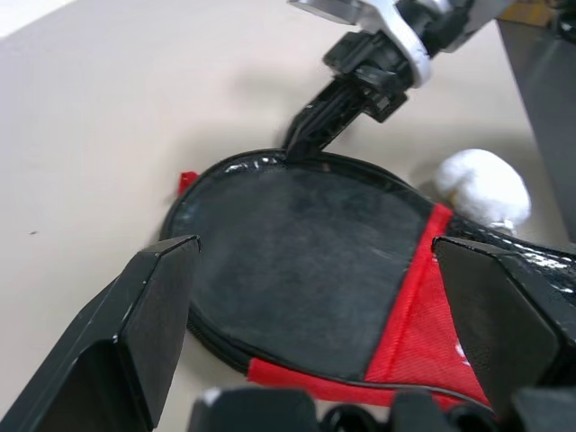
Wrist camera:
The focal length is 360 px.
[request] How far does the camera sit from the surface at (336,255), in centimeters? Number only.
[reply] 23.7
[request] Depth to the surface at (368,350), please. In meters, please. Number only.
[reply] 0.194
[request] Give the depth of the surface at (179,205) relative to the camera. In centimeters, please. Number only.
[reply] 24.9
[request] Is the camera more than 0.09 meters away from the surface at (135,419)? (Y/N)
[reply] N
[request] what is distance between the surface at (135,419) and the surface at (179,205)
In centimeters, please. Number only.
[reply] 19.5
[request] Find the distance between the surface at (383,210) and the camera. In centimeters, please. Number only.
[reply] 26.2
